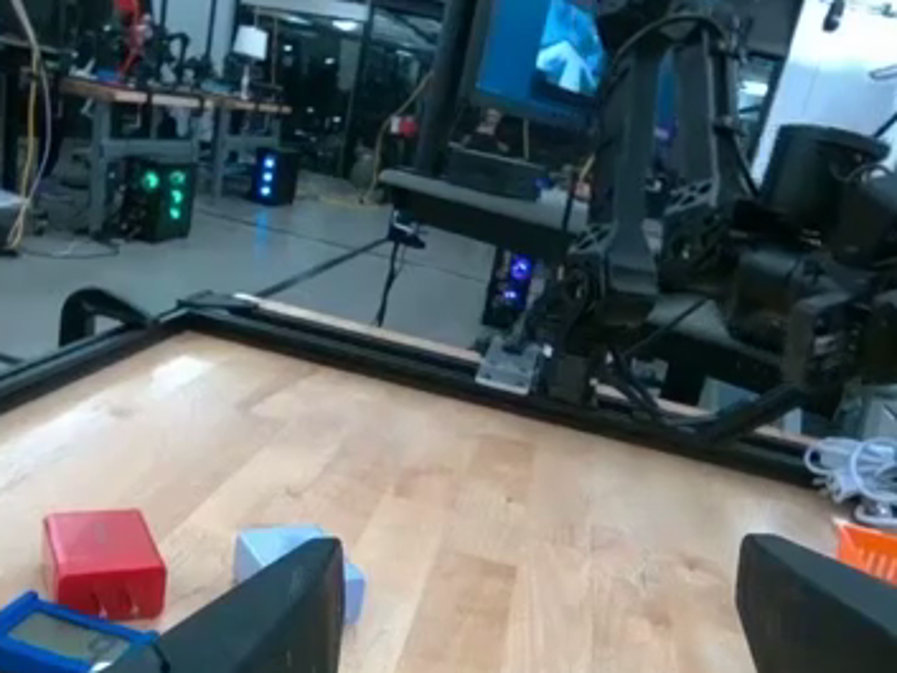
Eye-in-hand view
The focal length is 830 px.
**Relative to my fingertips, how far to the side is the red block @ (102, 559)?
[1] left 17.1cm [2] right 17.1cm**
[1]

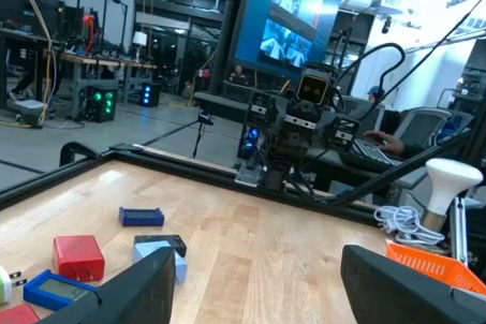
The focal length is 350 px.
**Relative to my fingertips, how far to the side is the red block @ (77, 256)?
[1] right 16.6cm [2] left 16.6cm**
[2]

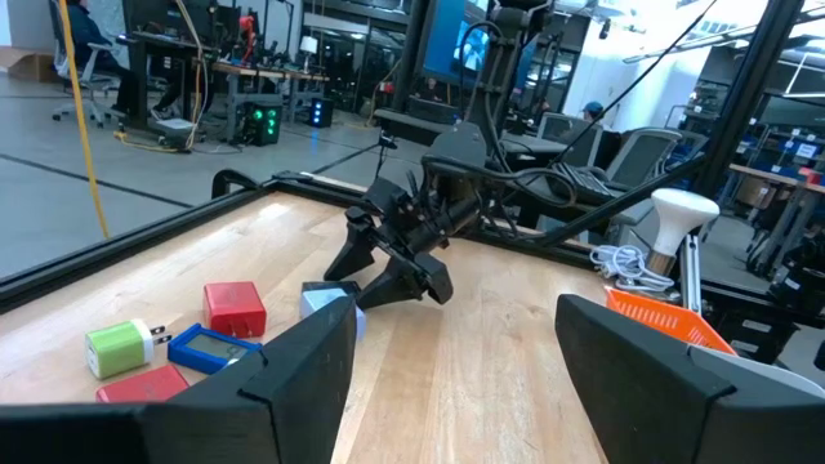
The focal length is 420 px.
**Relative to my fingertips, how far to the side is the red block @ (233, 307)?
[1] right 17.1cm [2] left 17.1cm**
[2]

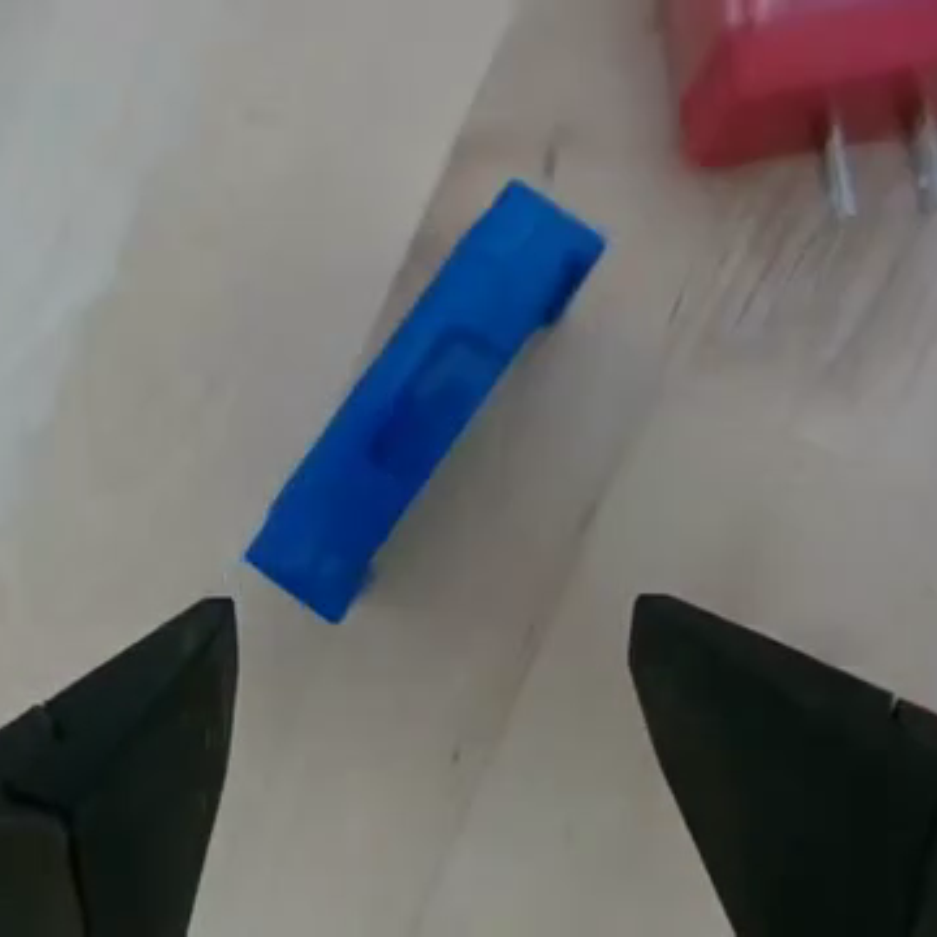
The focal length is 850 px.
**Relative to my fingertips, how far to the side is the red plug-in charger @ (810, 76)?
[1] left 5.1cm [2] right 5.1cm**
[2]

